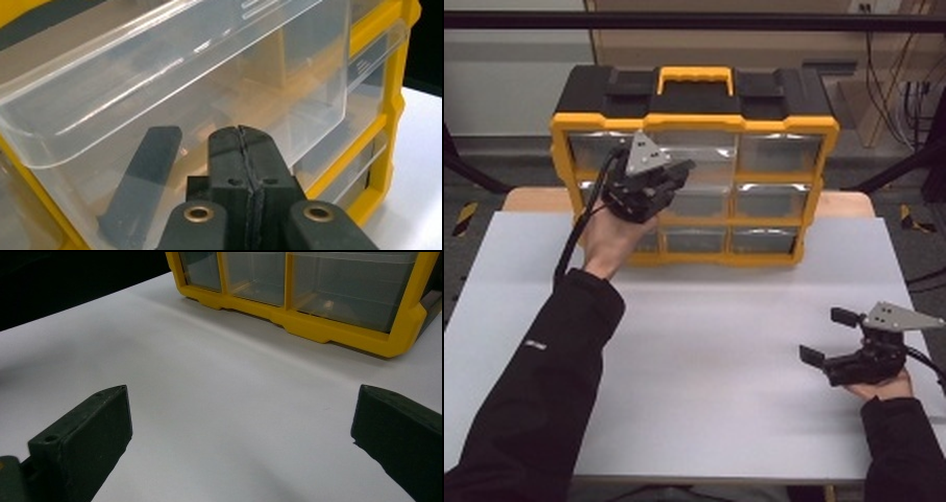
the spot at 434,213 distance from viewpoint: 14 in
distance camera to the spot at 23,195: 4 in
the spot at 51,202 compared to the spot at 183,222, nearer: the spot at 183,222
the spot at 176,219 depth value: 3 in
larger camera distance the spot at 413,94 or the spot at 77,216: the spot at 413,94
